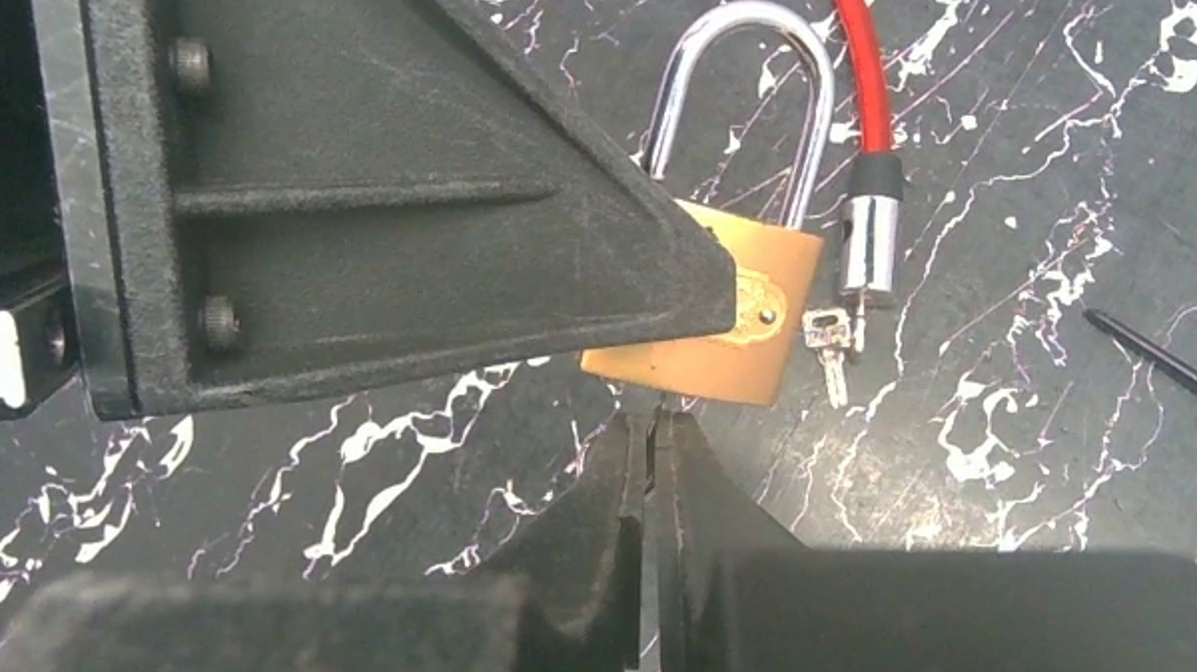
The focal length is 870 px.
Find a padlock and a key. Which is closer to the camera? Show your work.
Padlock: pixel (719, 365), depth: about 14.5 cm
Key: pixel (830, 341), depth: about 35.4 cm
Compare the depths: 14.5 < 35.4
Answer: padlock
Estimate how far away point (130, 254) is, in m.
0.089
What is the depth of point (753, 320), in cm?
14.5
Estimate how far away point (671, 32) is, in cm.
40.8
